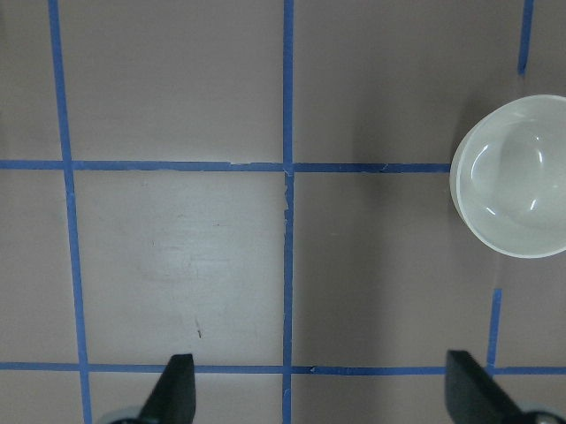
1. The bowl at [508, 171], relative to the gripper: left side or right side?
Right.
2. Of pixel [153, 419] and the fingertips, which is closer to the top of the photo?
The fingertips.
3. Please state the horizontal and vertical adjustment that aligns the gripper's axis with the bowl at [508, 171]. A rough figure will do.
23 cm right, 7 cm up.
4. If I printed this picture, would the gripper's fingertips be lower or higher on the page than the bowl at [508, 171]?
Lower.
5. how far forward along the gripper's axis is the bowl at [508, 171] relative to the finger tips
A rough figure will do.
30 cm.
